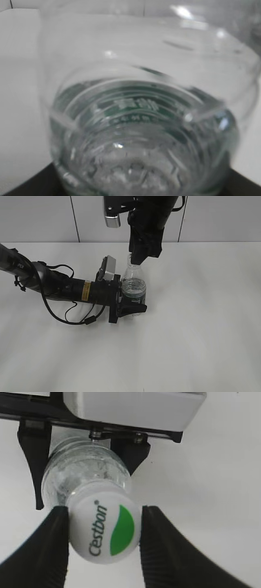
wrist cam up-down from the gripper's centerline to the cap at 105,527 (meters) = up by 0.01
the cap at 105,527 distance from viewpoint (meters) = 0.10
